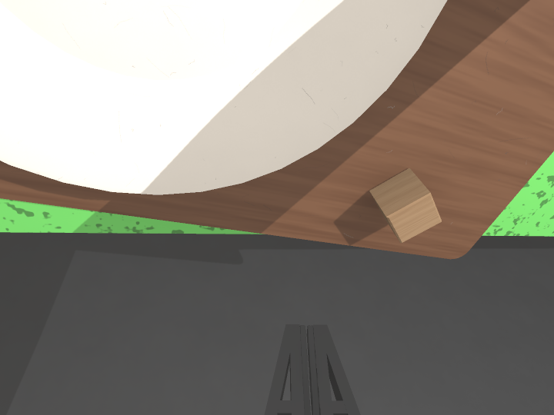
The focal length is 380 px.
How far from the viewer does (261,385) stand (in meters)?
0.527

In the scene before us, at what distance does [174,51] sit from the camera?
0.607ft

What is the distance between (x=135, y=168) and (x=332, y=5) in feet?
0.418

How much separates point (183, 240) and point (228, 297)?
0.156m

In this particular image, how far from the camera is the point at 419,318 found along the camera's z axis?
677 millimetres

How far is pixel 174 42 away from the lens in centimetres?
18.3

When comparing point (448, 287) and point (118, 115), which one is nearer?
point (118, 115)

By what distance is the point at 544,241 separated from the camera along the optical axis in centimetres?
95.3

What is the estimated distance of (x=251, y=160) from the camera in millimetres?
212

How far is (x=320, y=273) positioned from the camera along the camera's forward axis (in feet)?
2.364

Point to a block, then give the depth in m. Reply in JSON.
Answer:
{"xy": [406, 205], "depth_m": 0.245}

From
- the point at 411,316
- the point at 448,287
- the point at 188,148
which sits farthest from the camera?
the point at 448,287

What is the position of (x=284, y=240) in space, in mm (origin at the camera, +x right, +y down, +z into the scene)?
(15, 66, 776)

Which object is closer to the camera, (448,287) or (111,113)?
(111,113)

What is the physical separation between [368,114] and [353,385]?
1.479 ft

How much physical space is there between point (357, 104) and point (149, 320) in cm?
49.4

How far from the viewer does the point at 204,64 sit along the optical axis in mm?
191

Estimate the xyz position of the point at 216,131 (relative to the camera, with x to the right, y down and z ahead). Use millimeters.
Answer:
(-32, -41, 206)
